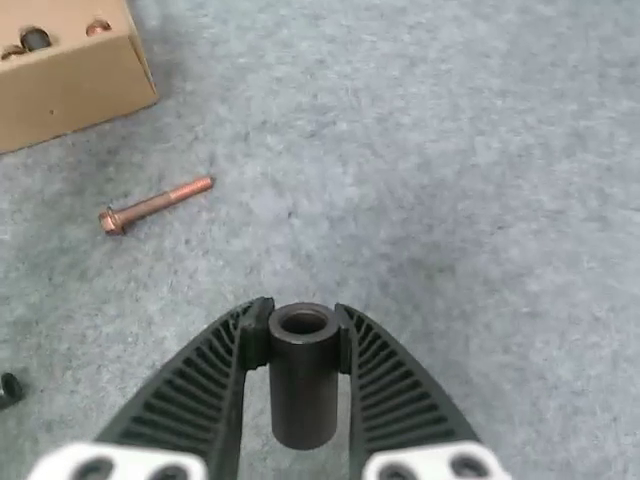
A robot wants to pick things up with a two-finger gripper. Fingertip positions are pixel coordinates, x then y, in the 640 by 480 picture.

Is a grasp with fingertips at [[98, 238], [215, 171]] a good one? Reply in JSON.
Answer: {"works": true}

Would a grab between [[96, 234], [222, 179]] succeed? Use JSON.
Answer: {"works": true}

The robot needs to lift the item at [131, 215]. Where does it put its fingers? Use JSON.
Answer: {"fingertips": [[149, 188], [172, 222]]}

